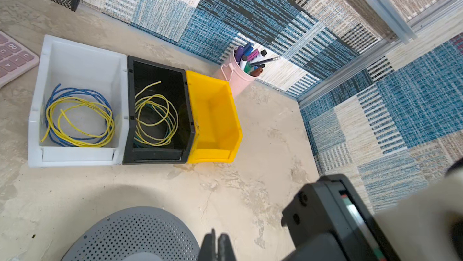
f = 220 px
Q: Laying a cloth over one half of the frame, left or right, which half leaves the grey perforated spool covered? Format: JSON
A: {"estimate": "left"}
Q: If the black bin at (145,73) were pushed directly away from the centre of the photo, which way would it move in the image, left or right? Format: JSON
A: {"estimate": "left"}
